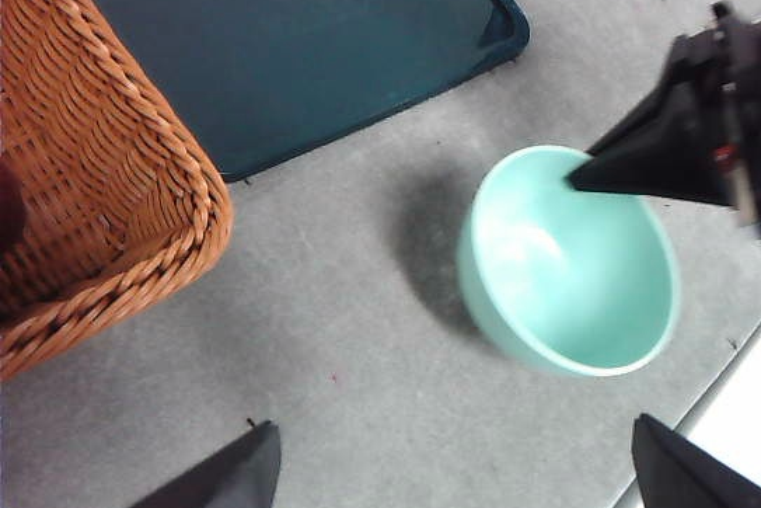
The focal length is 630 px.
gripper lateral delta to the brown wicker basket @ 126,198 - left by 0.141 m
gripper approach distance the brown wicker basket @ 126,198 - 0.161 m
